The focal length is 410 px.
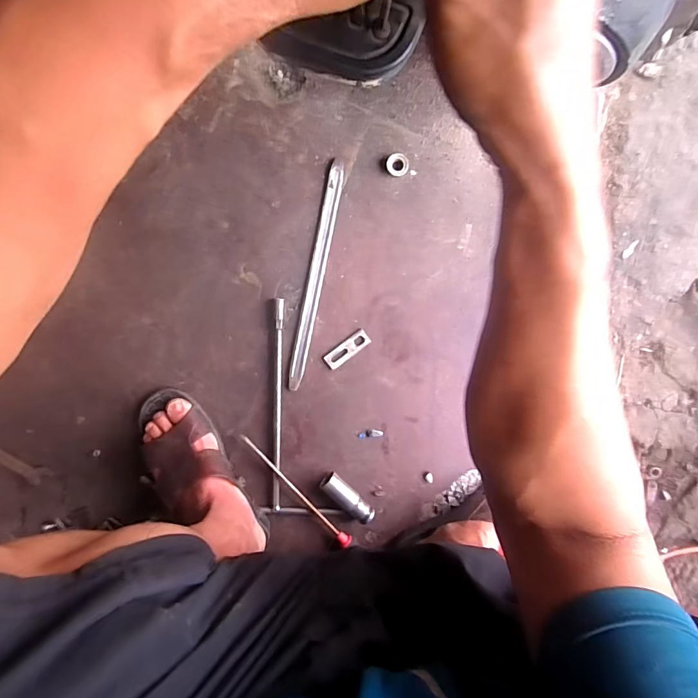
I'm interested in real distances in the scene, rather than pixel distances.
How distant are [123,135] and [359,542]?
0.56m

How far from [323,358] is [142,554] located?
13.25 inches

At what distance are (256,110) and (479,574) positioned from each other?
53.8 cm

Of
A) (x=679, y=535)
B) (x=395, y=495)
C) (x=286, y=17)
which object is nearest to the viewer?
(x=286, y=17)

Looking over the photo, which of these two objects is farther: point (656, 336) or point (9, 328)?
point (656, 336)

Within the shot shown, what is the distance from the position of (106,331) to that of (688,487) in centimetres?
88.3

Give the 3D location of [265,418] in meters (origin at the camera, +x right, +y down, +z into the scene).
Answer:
(-0.109, 0.090, 0.540)

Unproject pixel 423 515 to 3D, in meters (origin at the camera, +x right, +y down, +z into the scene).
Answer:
(0.104, 0.231, 0.574)

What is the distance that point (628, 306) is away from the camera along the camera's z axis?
1.864ft

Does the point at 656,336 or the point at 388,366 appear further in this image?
the point at 656,336

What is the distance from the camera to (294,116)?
50.1 cm

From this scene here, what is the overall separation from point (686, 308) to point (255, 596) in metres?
0.68

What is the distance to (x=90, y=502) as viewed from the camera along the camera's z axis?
0.55m

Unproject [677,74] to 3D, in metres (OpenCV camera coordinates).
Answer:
(0.418, -0.350, 0.526)

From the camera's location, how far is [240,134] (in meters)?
0.50

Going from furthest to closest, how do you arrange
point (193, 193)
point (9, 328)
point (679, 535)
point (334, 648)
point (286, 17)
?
1. point (679, 535)
2. point (193, 193)
3. point (334, 648)
4. point (9, 328)
5. point (286, 17)

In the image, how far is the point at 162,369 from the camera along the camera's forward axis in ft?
1.75

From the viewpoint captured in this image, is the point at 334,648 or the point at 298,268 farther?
the point at 298,268

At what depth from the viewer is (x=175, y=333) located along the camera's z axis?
0.53 metres

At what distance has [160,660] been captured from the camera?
186 mm

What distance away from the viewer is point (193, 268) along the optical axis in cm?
51.5

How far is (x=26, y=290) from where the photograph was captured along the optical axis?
145 millimetres

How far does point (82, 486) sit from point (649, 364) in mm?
820
